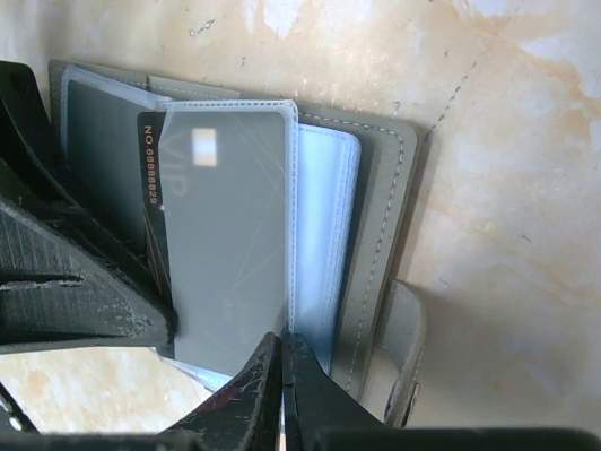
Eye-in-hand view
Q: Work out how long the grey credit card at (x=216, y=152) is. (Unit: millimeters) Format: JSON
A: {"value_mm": 91}
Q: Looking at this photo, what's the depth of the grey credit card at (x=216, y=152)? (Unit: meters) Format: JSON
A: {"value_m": 0.151}
